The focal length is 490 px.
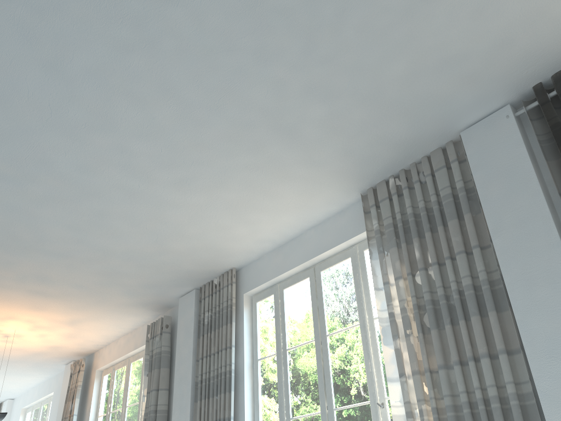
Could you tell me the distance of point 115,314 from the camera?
6.48 meters

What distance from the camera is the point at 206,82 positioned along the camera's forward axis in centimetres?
298

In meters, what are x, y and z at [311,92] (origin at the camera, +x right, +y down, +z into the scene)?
(0.20, -0.79, 3.10)

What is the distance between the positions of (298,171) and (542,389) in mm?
2181

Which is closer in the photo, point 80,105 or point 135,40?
point 135,40

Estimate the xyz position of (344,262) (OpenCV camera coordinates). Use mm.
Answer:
(573, 406, 4322)

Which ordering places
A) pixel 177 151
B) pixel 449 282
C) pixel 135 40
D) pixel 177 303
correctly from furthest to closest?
pixel 177 303 → pixel 177 151 → pixel 449 282 → pixel 135 40

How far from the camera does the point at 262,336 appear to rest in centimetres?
491

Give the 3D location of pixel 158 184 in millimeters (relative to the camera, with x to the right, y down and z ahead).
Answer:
(-983, -258, 3901)

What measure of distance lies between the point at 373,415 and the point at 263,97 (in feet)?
7.98

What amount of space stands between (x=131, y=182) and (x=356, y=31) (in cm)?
212

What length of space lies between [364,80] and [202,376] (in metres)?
3.58

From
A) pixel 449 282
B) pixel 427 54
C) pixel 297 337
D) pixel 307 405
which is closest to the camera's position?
pixel 427 54

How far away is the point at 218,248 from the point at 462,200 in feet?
8.23

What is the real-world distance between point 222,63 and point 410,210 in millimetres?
1780

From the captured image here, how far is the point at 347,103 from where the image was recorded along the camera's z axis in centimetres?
319

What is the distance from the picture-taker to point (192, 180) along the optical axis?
387cm

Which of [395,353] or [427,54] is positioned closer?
[427,54]

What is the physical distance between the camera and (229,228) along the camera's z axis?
15.0 ft

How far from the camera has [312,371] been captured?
13.9ft

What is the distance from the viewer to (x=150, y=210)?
423 centimetres

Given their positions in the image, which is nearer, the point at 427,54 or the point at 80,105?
the point at 427,54

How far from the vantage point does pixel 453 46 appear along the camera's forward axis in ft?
9.27
